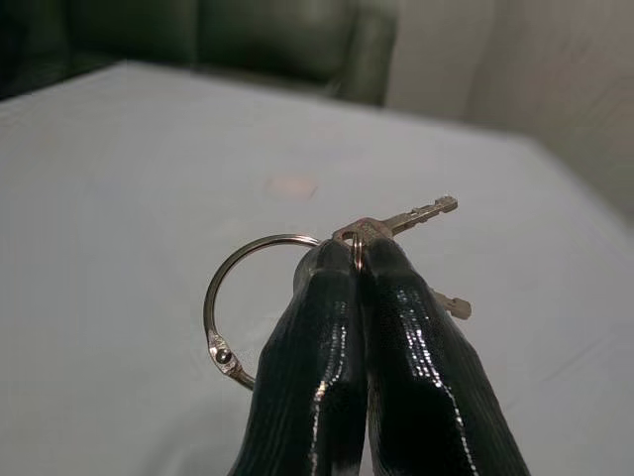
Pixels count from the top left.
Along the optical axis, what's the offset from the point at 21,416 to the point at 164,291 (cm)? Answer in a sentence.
Taking the point at 21,416 as the reference, the point at 164,291 is farther away by 7.6 centimeters.
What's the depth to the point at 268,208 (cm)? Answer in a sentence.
Relative to the camera, the point at 268,208 sits at a depth of 36.9 centimeters.
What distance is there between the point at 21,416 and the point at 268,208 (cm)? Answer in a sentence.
The distance from the point at 21,416 to the point at 268,208 is 23.2 centimeters.
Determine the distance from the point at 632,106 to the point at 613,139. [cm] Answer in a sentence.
Measured point to point, the point at 632,106 and the point at 613,139 are 6.4 centimeters apart.
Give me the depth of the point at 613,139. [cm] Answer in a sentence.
The point at 613,139 is at a depth of 79.8 centimeters.
